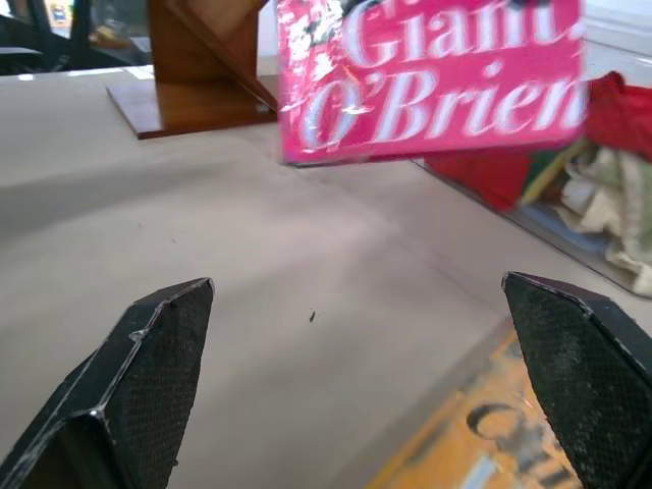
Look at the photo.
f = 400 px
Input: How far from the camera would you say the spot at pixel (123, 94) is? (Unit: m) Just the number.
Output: 0.558
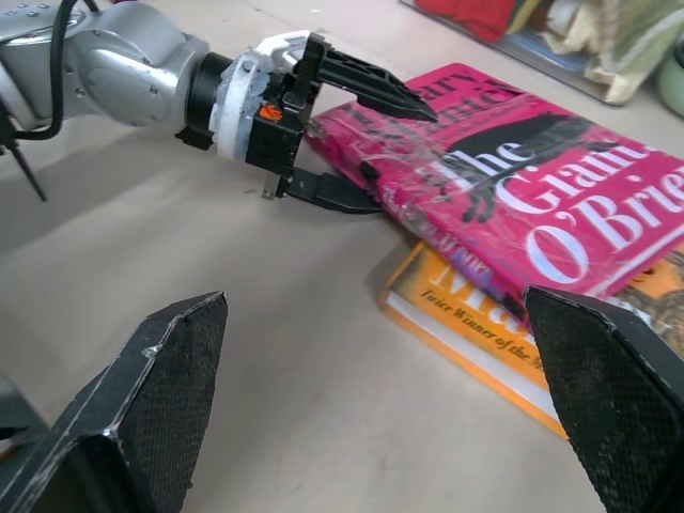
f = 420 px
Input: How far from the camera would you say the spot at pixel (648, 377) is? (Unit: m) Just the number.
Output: 0.062
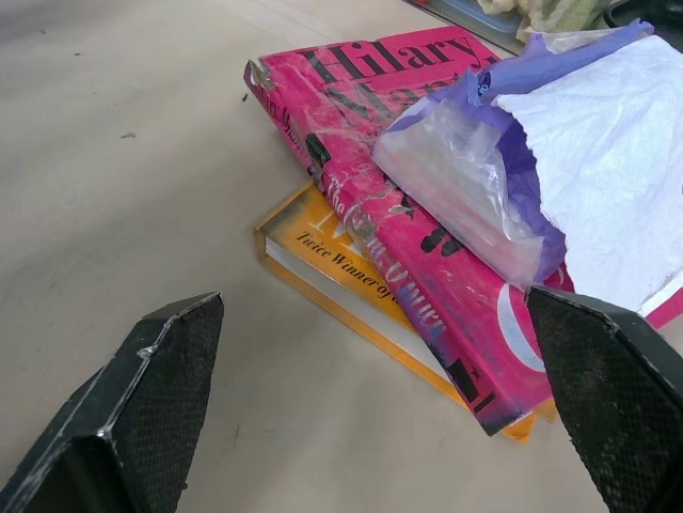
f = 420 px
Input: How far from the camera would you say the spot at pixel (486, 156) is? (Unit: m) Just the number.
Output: 0.153
